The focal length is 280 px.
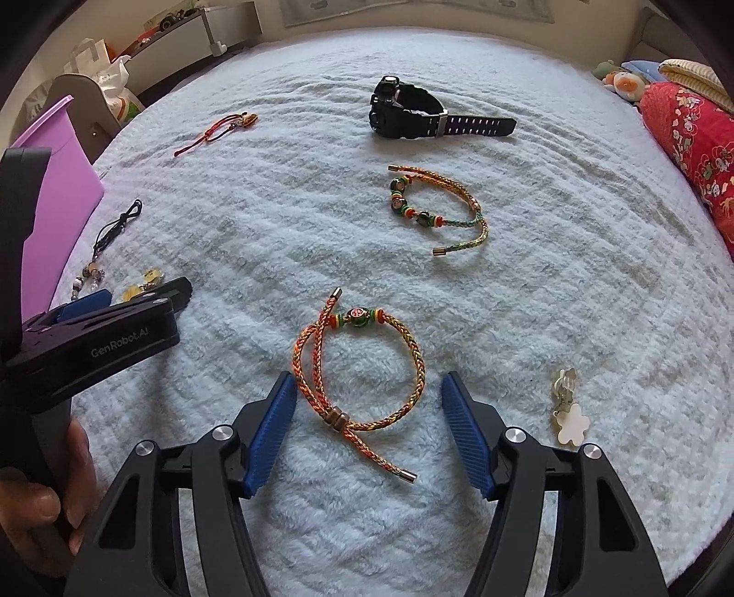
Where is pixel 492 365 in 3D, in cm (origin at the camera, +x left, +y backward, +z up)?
(-5.4, -11.3, -2.3)

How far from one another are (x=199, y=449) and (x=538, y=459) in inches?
3.86

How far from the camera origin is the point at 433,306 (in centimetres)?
12.8

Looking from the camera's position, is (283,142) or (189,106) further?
(189,106)

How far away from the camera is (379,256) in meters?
0.14

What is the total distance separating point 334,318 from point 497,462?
0.09 metres

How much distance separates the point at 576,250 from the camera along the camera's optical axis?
0.452 ft

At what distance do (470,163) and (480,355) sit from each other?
144mm

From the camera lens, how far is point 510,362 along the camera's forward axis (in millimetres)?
113

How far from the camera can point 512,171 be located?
0.17 m

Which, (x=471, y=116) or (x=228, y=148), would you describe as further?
(x=228, y=148)

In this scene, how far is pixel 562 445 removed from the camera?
0.305ft

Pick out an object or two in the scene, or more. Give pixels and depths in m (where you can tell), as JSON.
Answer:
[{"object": "blanket", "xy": [573, 275], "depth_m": 0.130}, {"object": "orange braided bracelet", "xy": [362, 367]}]

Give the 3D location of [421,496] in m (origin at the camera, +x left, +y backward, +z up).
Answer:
(-0.021, -0.092, -0.071)

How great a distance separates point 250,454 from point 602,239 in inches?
8.93

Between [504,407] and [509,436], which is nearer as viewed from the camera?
[509,436]

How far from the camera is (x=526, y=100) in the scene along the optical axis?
25.5 cm

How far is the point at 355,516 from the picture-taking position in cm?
9.0
